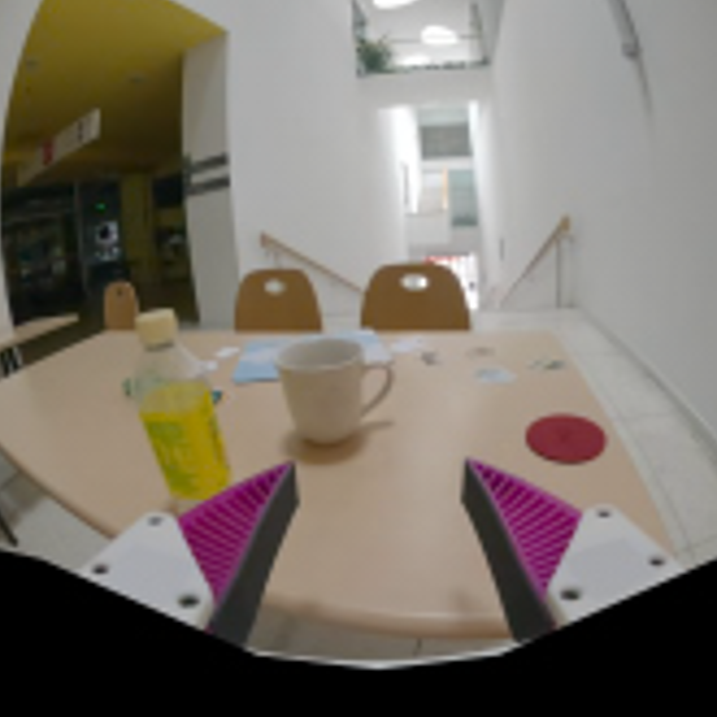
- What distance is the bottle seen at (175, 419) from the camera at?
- 0.26 m
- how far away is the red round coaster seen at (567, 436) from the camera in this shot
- 0.35 m
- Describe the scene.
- A gripper with two magenta-ribbed fingers faces a light wooden table holding a white mug, a bottle of yellow liquid, a red disc and some scattered flat items. Brown chairs with holes in their backs stand on the far side. Behind them are white walls, wooden handrails and a darker area with a yellow ceiling on the left.
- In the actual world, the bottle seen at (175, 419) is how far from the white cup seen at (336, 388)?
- 0.15 m
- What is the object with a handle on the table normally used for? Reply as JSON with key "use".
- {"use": "drinking hot beverages such as coffee or tea"}
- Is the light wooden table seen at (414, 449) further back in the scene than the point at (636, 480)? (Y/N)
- Y
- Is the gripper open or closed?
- It is open.
